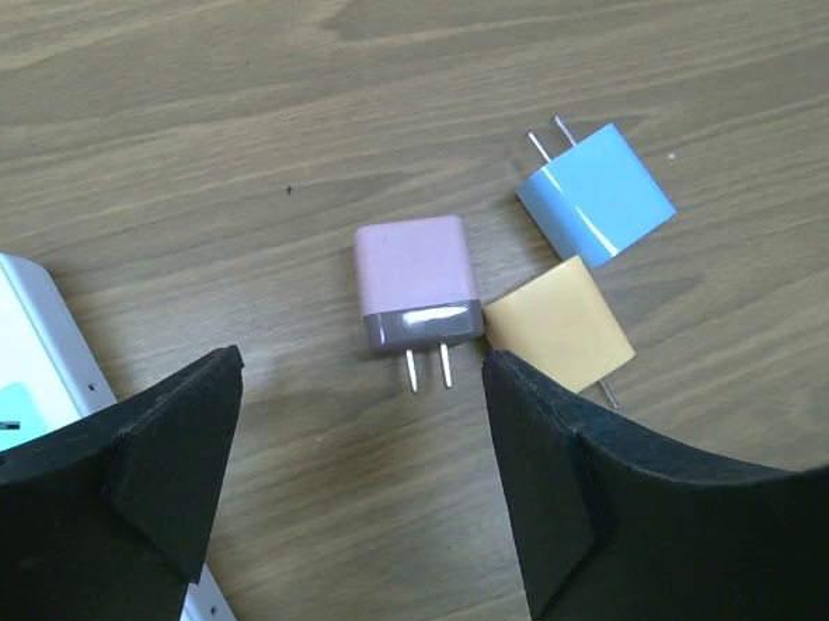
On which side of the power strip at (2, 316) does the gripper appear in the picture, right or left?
right
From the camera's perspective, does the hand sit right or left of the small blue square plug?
left
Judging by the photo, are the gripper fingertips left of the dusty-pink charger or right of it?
left
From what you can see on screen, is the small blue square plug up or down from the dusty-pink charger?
up
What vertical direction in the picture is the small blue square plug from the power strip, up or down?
up
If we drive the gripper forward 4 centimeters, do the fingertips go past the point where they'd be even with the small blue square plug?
no
